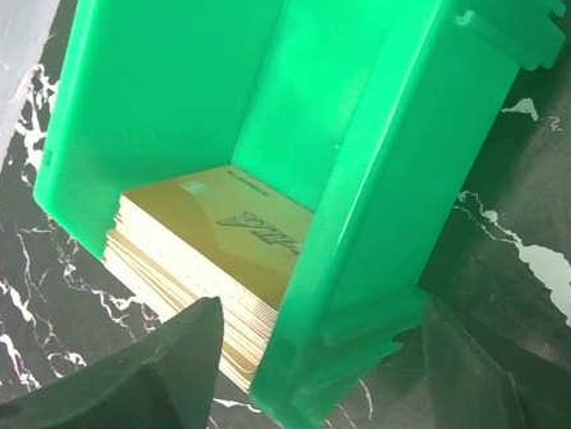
the tipped green bin seen at x=387, y=115 camera depth = 116 millimetres
the credit cards seen at x=207, y=246 distance from viewpoint = 187 millimetres
the surface at x=396, y=367 distance from viewpoint = 199 millimetres
the surface at x=319, y=384 observed depth = 142 millimetres
distance from camera to the surface at x=350, y=7 = 207 millimetres
farther-by the surface at x=374, y=244 vs the surface at x=565, y=403 = 70 millimetres
